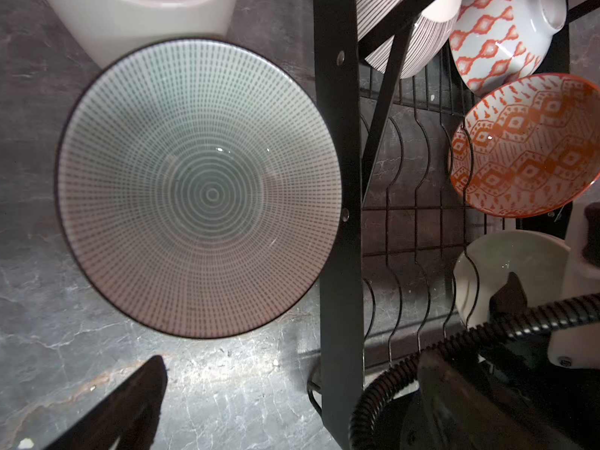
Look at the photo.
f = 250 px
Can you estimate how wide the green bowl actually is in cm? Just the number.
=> 11.4
